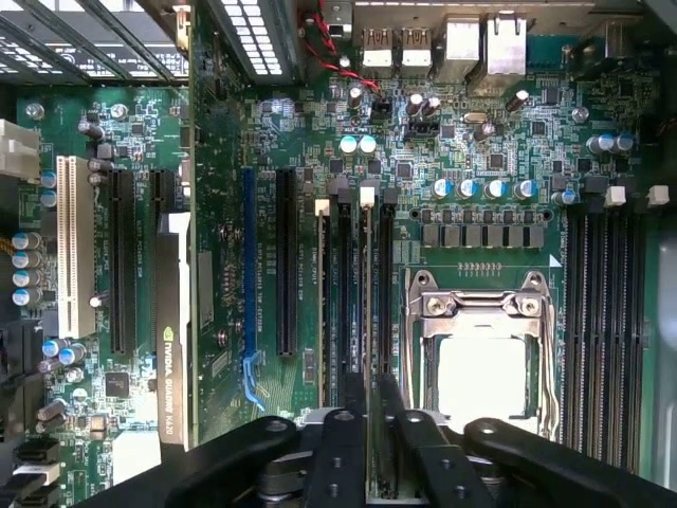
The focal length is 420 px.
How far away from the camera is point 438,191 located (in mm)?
201

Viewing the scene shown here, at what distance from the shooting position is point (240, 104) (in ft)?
0.629

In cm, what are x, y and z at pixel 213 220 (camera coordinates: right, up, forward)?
(-4.6, 1.4, 15.4)

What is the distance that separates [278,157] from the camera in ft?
0.679

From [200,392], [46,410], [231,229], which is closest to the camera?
[200,392]

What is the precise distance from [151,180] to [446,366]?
0.556ft

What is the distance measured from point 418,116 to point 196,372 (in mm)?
152

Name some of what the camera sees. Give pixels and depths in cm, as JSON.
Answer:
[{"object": "motherboard", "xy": [498, 127], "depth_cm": 20.5}, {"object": "graphics card", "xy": [174, 329], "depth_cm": 13.9}, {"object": "CPU socket", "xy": [482, 338], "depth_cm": 20.3}]

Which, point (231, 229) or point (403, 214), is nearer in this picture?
point (231, 229)

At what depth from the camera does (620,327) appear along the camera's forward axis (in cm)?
20.7

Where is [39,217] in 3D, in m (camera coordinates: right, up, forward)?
(-0.150, 0.021, 0.207)

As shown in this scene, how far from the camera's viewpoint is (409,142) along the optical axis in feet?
0.675

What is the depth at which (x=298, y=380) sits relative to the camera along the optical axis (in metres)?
0.210

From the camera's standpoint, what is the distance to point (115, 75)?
0.642 ft

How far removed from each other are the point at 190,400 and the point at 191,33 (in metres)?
0.121

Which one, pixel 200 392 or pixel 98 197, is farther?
pixel 98 197

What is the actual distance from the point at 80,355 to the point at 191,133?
0.463 ft

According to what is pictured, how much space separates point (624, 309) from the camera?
8.16 inches
